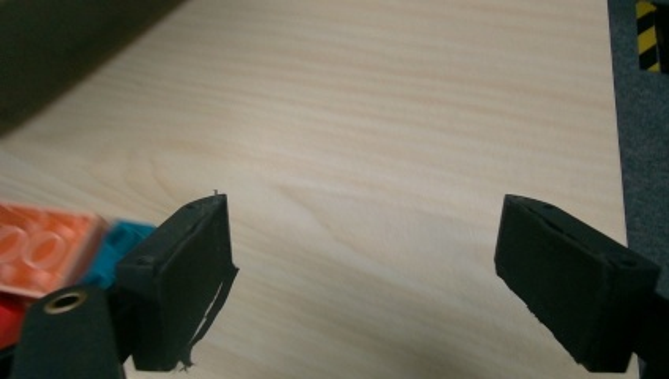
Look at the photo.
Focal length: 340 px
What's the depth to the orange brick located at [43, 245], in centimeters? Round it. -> 13 cm
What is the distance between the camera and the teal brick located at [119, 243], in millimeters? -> 116 mm
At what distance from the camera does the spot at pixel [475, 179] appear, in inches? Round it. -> 6 in
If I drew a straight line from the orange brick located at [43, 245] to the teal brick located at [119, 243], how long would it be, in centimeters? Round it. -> 4 cm
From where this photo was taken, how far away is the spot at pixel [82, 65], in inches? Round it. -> 8 in
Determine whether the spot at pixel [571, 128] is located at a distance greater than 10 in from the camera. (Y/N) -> N
